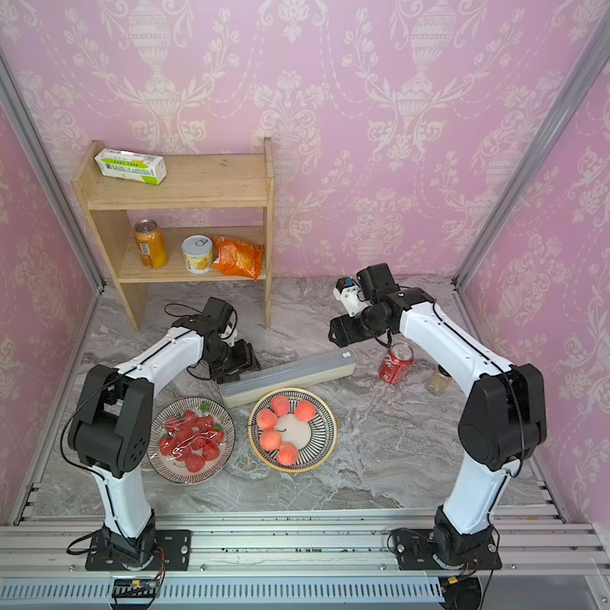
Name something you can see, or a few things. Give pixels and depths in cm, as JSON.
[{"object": "striped plate of peaches", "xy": [293, 430], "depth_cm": 90.6}, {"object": "patterned plate of strawberries", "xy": [197, 440], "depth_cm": 85.2}, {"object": "white yellow snack cup", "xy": [197, 249], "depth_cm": 92.5}, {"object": "white green carton box", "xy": [152, 169], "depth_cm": 79.0}, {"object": "orange chip bag", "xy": [233, 258], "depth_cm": 92.2}, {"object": "aluminium base rail frame", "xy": [299, 558], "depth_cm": 74.7}]
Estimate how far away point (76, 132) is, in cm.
89.5
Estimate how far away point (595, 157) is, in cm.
77.6
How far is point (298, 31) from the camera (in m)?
0.744
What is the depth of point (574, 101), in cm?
80.6
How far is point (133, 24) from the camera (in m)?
0.736
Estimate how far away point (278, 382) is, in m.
0.946
